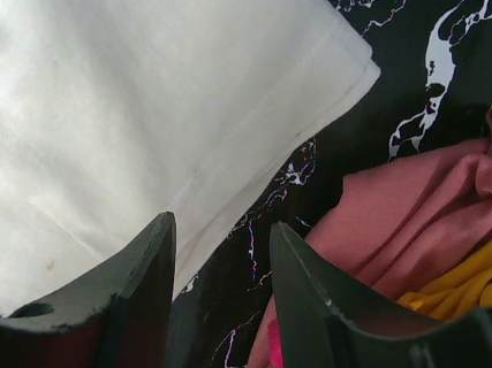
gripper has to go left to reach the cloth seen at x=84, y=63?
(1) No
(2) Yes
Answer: 2
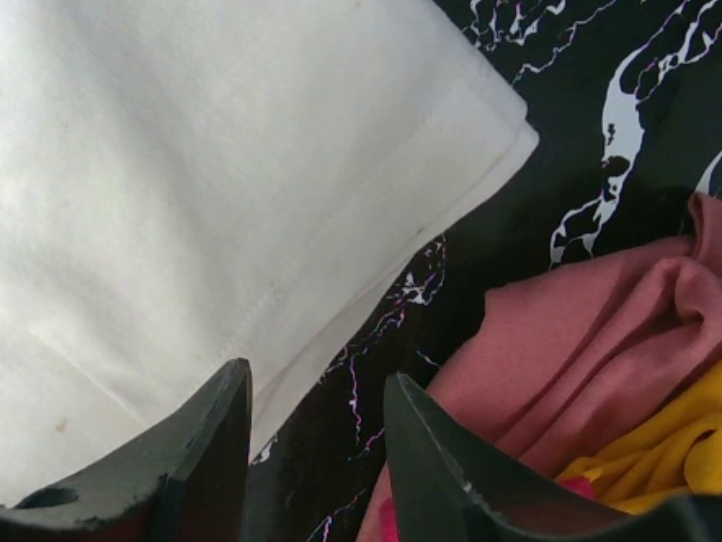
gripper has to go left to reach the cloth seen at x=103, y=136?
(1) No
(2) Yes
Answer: 2
